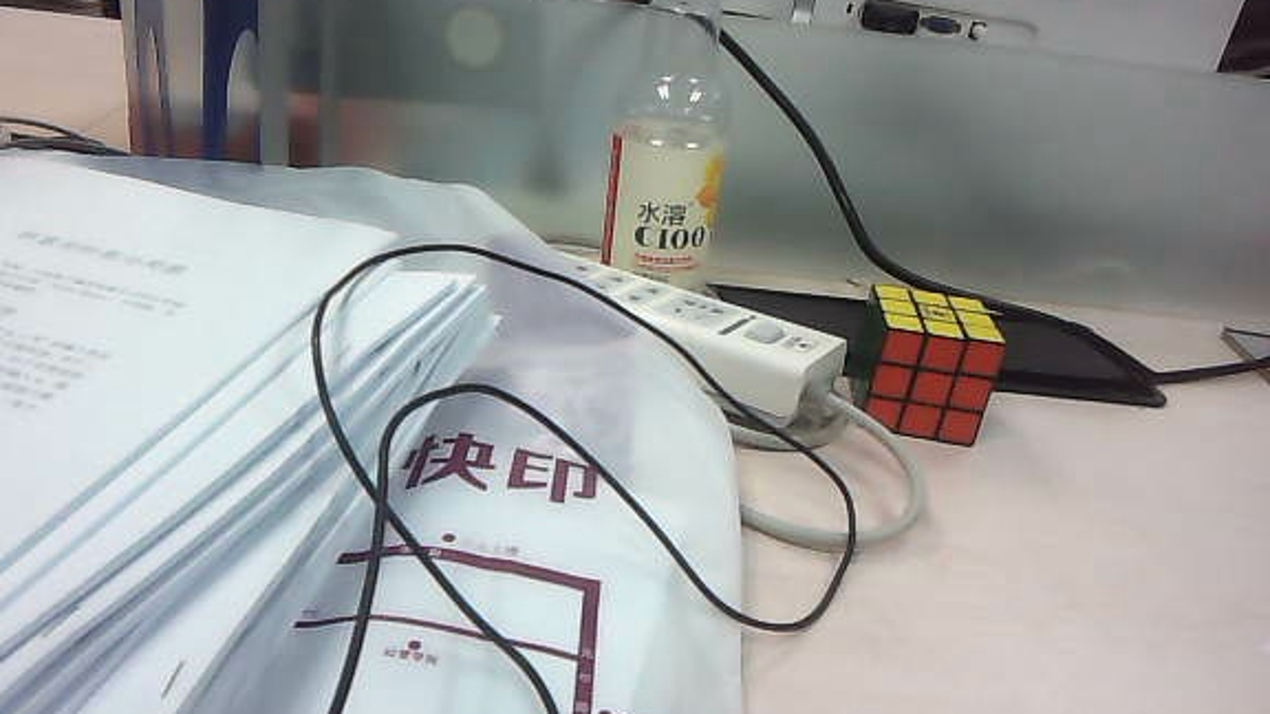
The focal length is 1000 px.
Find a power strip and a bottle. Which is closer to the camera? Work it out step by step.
Power strip: at (768, 360), depth ~ 46.6 cm
Bottle: at (669, 133), depth ~ 54.4 cm
Compare the depths: 46.6 < 54.4
Closer to the camera: power strip
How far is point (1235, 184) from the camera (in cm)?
66.7
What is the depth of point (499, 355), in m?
0.44
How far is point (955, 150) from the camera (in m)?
0.66
